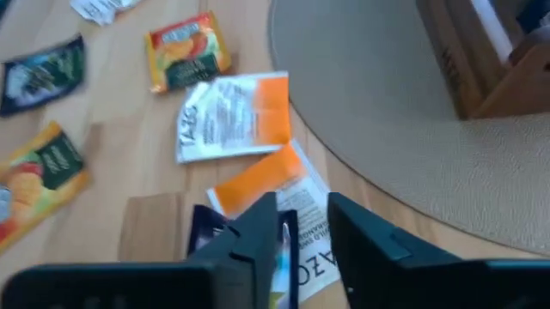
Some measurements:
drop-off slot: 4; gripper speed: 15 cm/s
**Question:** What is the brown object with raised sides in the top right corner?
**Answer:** It appears to be part of a wooden box or tray.

**Question:** What's the camera depth reading for point (90, 257) (metres)? Answer in JSON.
**Answer:** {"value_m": 0.164}

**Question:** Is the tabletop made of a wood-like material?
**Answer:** Yes, the tabletop has a light wood look.

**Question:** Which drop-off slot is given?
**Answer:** The drop-off slot is 4.

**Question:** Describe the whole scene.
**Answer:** Several small packets, some white and orange, some yellow and some dark, are scattered on a light wooden table. A large grey round-edged mat lies to the right with part of a brown wooden box on it. Black gripper fingers reach in from the bottom of the view.

